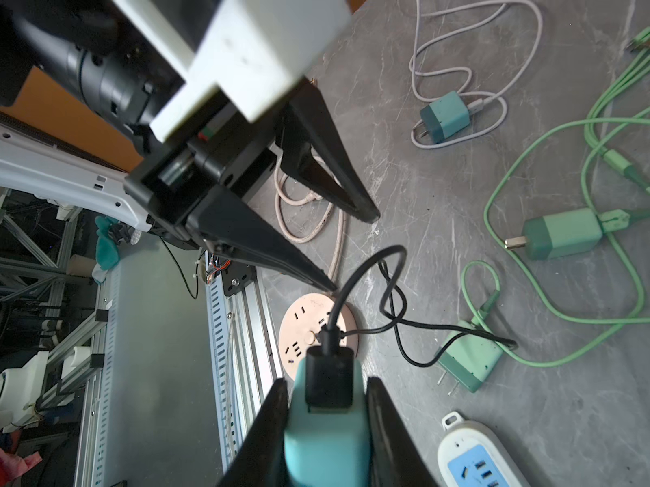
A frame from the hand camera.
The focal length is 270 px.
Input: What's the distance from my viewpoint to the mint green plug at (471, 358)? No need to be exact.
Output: 24 centimeters
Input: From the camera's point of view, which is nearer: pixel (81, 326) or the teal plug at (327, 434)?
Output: the teal plug at (327, 434)
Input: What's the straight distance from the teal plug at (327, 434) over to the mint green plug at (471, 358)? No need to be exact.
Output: 22 centimeters
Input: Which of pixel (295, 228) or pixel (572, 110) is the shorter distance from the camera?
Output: pixel (572, 110)
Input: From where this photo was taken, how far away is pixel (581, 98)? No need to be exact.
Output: 27 centimeters
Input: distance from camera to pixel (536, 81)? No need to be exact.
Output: 30 centimeters
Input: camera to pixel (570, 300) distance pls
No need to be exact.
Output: 23 centimeters
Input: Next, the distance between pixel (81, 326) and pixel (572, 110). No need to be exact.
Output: 104 centimeters
